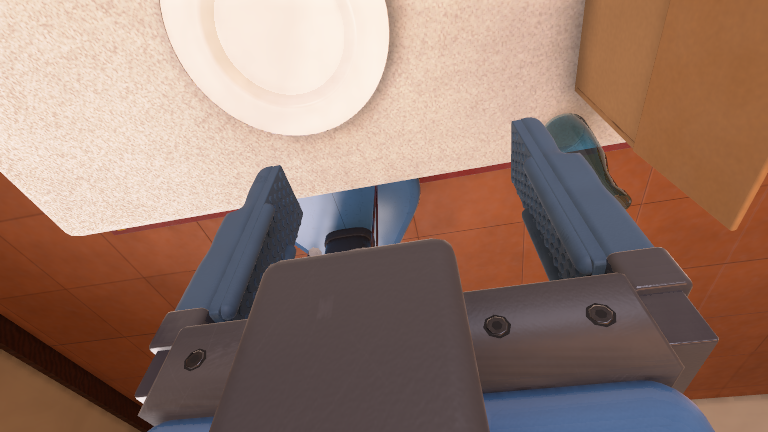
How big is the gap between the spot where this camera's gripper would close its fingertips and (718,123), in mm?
252

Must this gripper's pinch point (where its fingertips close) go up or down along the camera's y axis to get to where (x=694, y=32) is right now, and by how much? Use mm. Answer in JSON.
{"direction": "up", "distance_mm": 110}

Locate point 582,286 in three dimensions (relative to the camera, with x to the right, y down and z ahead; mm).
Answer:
(37, 13, 69)

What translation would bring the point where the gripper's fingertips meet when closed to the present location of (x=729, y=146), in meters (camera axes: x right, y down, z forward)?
(0.231, -0.028, 0.093)

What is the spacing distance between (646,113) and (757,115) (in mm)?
102

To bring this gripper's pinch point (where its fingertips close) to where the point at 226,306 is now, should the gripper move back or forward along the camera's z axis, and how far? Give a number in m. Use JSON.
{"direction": "back", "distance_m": 0.057}

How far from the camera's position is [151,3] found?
421 mm

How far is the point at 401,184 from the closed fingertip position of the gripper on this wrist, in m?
1.015

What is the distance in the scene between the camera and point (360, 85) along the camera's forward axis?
1.519 feet

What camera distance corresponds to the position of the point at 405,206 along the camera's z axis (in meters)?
1.226

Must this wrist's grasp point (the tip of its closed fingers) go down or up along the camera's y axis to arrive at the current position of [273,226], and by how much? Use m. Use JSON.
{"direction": "down", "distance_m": 0.023}

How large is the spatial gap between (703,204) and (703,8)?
14.0 cm

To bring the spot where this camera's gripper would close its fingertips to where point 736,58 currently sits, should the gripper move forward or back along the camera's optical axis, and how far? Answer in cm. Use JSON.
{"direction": "forward", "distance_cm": 7.4}

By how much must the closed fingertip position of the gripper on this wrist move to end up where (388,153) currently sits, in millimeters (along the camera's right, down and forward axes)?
(1, -74, 388)

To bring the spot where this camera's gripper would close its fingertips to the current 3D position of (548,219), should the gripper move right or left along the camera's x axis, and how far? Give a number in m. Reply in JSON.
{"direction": "right", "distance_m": 0.045}

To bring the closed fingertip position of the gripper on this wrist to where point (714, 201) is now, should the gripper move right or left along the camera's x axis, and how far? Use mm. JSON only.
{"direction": "right", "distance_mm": 241}

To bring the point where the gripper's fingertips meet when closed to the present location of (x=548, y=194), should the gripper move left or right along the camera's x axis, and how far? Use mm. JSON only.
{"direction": "right", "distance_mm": 42}

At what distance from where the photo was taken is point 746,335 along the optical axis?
2184mm

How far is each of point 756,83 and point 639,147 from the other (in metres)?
0.123

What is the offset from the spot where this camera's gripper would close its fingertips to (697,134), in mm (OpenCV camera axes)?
(230, -42, 117)
